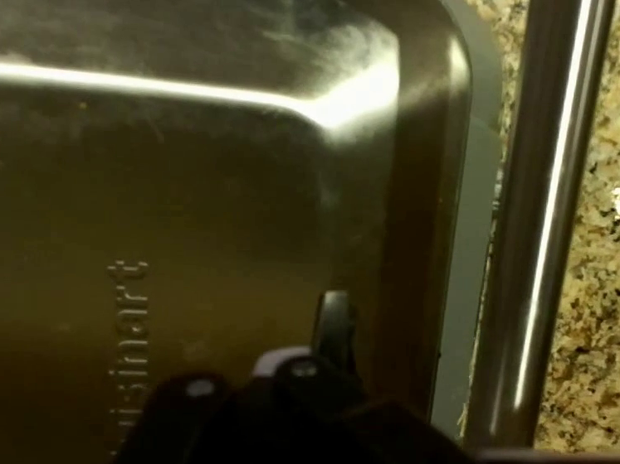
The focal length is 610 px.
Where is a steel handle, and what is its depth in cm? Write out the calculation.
Position in the image: (551, 180)
Opposite edges: (502, 203), (575, 214)
Span in the image = √((575 - 502)² + (214 - 203)²) = 74 px
Actual span ≈ 1.8 cm
Distance = focal length × actual span / span in the image = 610 × 1.8 / 74 = 14.8 cm
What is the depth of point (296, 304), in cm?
20.7
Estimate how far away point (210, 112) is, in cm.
18.7
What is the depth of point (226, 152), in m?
0.19
